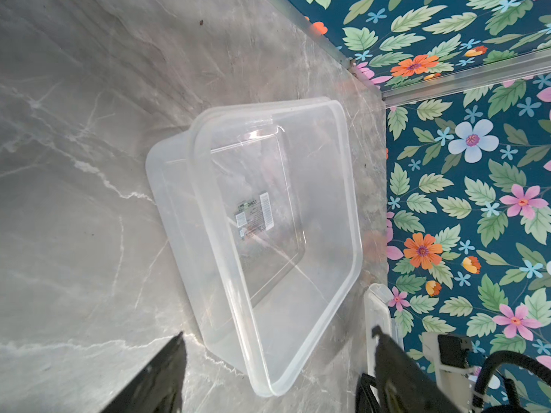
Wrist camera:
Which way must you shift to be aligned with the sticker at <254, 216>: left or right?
Left.
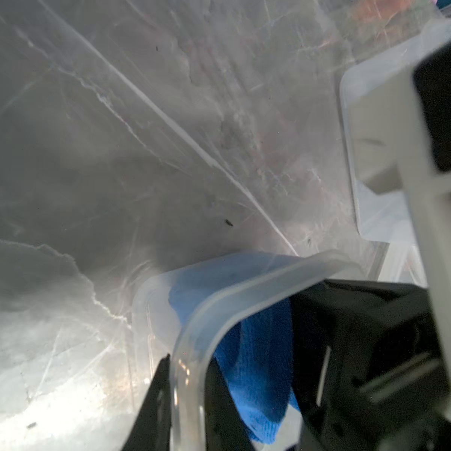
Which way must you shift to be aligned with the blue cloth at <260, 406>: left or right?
Right.
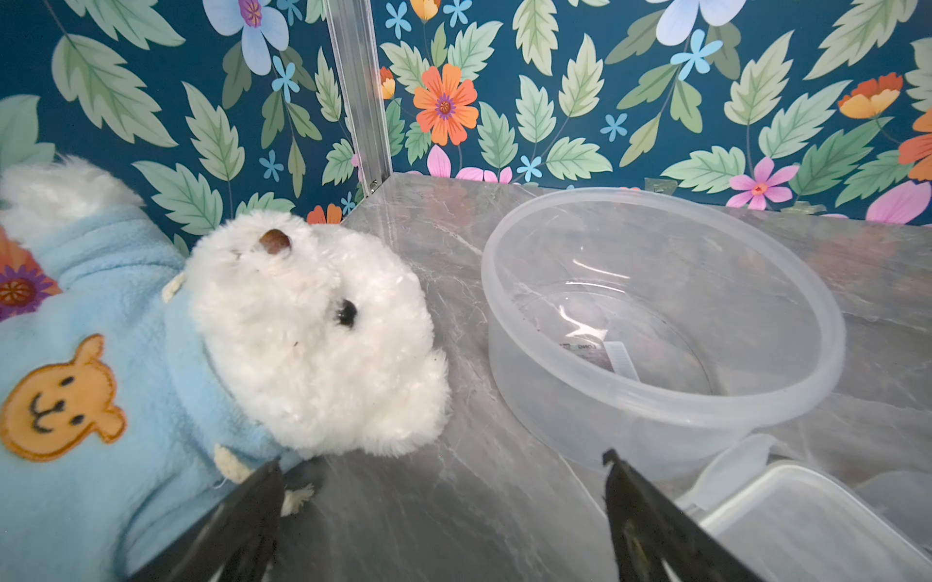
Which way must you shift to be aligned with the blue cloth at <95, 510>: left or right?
Left.
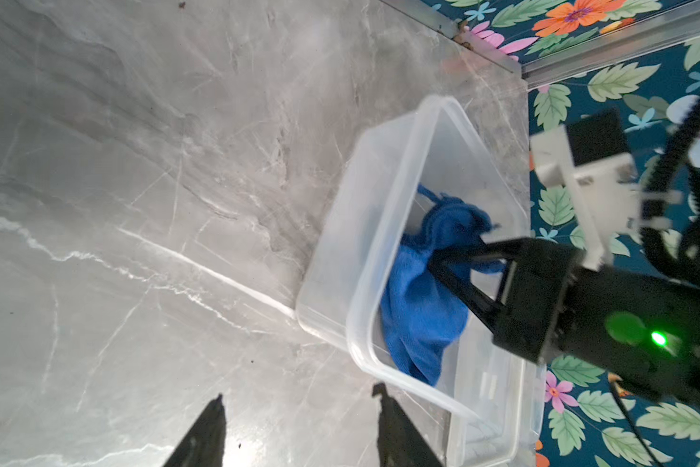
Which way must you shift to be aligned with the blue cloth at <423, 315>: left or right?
Right.
